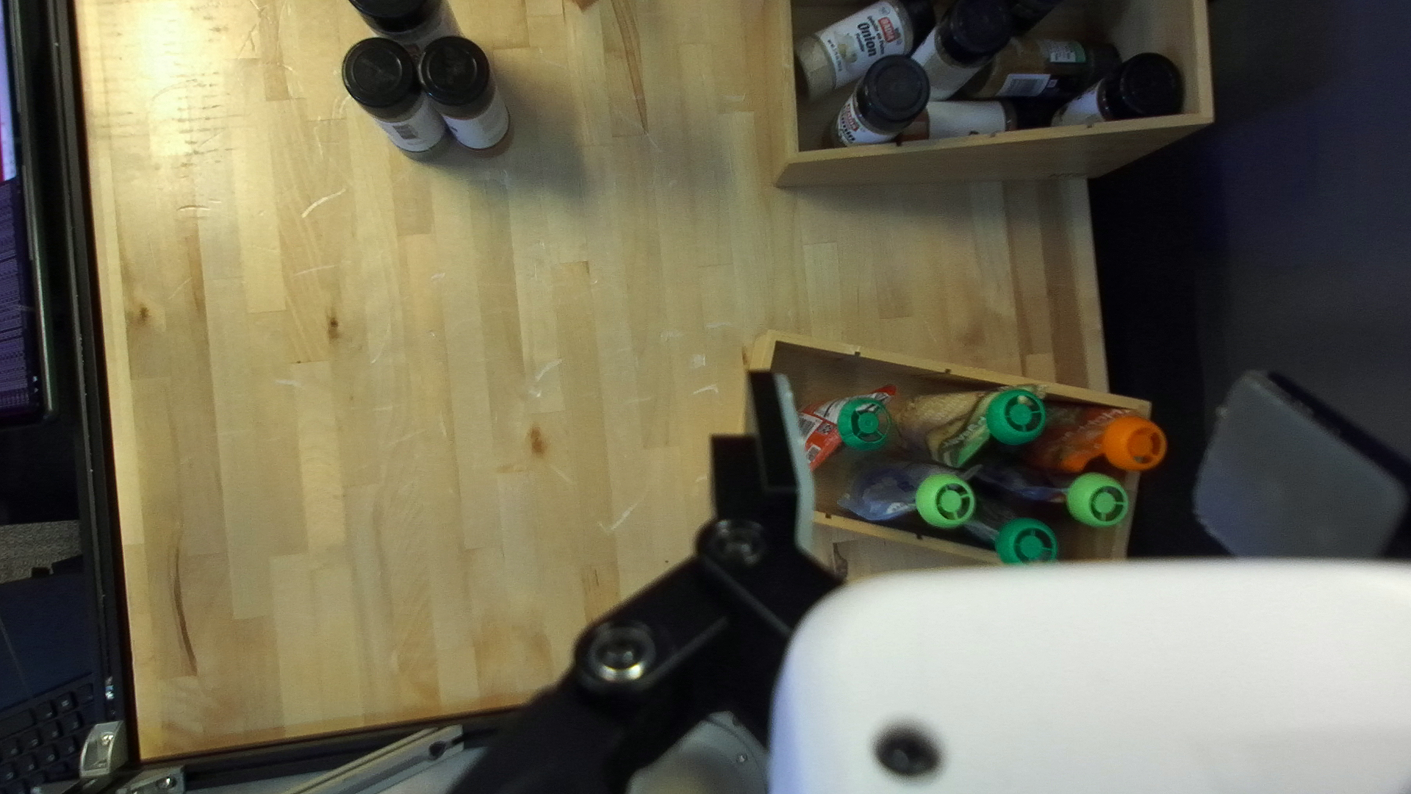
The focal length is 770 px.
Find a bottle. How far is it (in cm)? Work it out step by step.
Location: (379, 70)
Edge pixels: (375, 119), (417, 81)
Apparent size = sqrt((417 - 375)**2 + (119 - 81)**2) = 57 px
Actual size ~ 3.7 cm
Distance from the camera = focal length * actual size / apparent size = 770 * 3.7 / 57 = 50.0 cm
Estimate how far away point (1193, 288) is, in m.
0.732
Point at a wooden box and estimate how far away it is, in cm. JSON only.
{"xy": [830, 367], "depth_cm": 60.5}
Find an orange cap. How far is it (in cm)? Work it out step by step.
Location: (1134, 440)
Edge pixels: (1134, 416), (1134, 470)
Apparent size = 470 - 416 = 54 px
Actual size ~ 3.2 cm
Distance from the camera = focal length * actual size / apparent size = 770 * 3.2 / 54 = 45.6 cm
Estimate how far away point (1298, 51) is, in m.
0.615
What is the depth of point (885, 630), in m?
0.085
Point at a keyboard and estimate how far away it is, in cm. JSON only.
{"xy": [46, 723], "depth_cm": 55.8}
